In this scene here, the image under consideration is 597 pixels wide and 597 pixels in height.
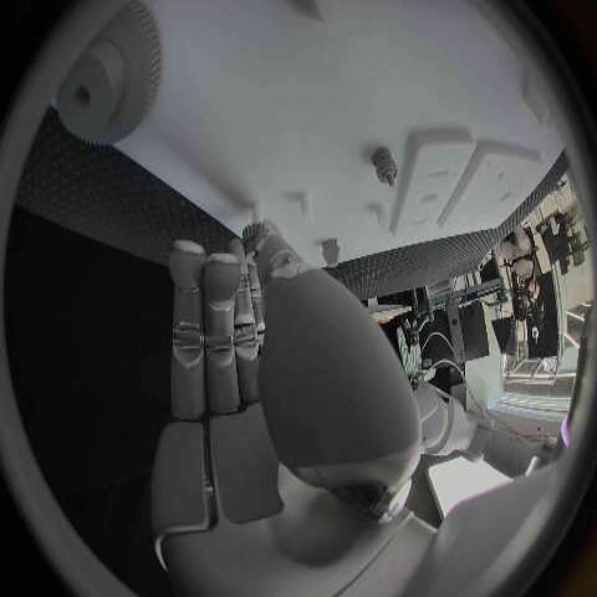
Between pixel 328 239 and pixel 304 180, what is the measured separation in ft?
0.29

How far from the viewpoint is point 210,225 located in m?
0.14

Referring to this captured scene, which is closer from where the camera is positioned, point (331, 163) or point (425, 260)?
point (331, 163)

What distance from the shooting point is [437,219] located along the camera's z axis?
0.14 metres

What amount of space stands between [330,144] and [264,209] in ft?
0.23

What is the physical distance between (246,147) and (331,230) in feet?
0.38

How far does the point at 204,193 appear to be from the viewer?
4.08 inches

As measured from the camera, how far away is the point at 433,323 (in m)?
0.98

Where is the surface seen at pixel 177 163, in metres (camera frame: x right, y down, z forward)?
(-0.073, -0.067, 0.076)

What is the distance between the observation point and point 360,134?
77mm

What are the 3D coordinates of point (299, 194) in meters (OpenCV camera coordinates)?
(0.004, -0.066, 0.122)

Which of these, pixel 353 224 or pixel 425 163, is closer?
pixel 425 163

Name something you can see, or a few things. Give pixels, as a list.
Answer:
- small peg [254, 230]
- white toothed wheel [106, 78]

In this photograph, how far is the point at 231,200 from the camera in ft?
0.38

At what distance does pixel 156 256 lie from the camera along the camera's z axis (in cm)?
16.7

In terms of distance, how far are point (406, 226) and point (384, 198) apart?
0.06 metres

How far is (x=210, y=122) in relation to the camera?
2.46 inches

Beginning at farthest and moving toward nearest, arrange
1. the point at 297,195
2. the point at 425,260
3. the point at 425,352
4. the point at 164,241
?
the point at 425,352, the point at 425,260, the point at 164,241, the point at 297,195
